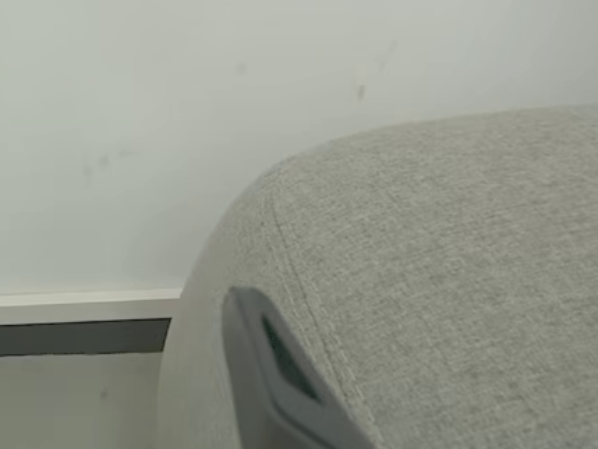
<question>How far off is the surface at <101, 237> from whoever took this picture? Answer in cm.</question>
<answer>56.4 cm</answer>
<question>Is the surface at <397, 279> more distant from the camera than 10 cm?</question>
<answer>yes</answer>
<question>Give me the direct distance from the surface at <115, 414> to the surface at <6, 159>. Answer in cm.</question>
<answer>24.4 cm</answer>
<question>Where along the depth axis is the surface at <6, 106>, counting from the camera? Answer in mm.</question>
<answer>483 mm</answer>
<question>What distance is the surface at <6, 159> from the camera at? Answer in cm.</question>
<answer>50.4 cm</answer>
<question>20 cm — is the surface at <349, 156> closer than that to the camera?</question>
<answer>no</answer>
